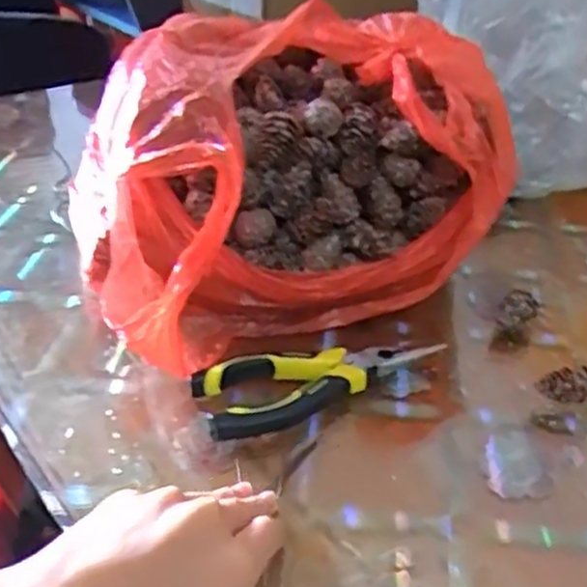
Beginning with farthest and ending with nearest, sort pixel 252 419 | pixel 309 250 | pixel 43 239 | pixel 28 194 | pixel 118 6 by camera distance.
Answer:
pixel 118 6 → pixel 28 194 → pixel 43 239 → pixel 309 250 → pixel 252 419

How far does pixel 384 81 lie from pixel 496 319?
0.578 ft

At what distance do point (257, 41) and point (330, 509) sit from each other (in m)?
0.334

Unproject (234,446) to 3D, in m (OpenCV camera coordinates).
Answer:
(-0.032, 0.083, 0.405)

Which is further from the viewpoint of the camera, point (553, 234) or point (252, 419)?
point (553, 234)

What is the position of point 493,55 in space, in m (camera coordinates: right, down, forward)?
(0.171, -0.204, 0.636)

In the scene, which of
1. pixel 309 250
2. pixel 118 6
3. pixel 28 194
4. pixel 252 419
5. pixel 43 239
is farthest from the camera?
pixel 118 6

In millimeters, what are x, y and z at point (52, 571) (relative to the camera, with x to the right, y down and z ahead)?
(-83, 95, 257)

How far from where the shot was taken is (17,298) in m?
0.513

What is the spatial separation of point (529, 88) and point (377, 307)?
0.272 meters

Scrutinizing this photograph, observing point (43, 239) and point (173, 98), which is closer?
point (173, 98)

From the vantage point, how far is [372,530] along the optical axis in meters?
0.364

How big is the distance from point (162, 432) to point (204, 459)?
34 millimetres

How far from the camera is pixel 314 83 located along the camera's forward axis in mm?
546

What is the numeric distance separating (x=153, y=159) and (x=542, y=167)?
35.1cm

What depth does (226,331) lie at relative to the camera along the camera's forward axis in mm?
481

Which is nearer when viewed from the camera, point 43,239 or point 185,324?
point 185,324

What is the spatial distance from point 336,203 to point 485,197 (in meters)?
0.095

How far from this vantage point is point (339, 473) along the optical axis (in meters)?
0.391

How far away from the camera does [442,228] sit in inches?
18.71

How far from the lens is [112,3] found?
1.216 metres

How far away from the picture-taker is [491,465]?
1.321ft

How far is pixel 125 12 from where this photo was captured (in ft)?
4.138
